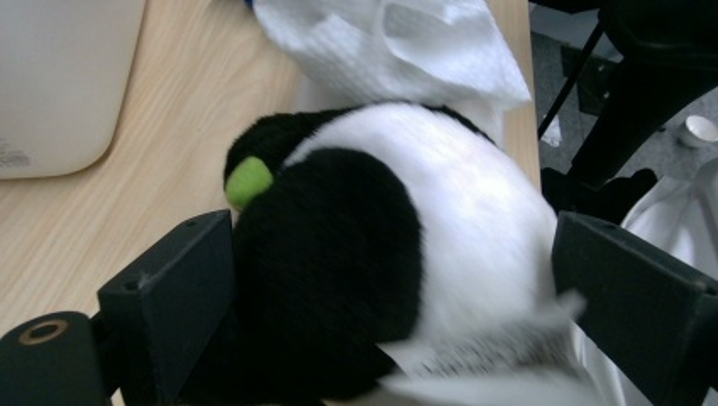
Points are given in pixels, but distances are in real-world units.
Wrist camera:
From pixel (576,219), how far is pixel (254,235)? Approximately 3.3 inches.
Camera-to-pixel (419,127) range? Approximately 5.1 inches.
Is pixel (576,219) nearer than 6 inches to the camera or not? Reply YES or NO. YES.
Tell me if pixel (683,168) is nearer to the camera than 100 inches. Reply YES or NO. YES.
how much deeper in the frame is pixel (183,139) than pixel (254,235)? Approximately 6.4 inches.
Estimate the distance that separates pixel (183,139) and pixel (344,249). Approximately 8.2 inches.
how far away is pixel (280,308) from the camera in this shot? Approximately 3.6 inches.
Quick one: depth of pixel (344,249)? Approximately 4.2 inches.
